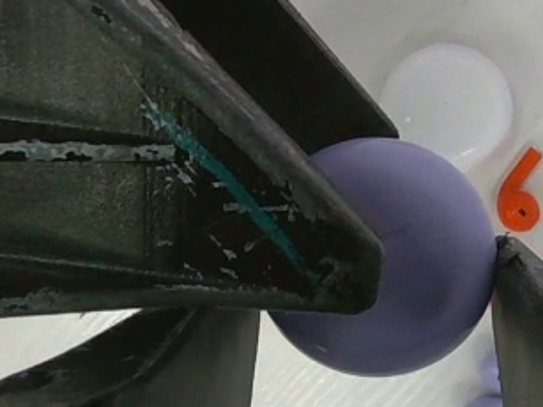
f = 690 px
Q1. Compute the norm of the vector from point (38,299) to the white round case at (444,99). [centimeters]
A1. Looks like 17.8 cm.

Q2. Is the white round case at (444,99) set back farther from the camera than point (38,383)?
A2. yes

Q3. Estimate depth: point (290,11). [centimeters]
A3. Close to 13.9 cm.

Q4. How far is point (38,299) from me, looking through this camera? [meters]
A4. Close to 0.102 m.

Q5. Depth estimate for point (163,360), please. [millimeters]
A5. Point (163,360) sits about 86 mm away.

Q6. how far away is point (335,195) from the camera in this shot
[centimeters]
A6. Approximately 10.0 cm.

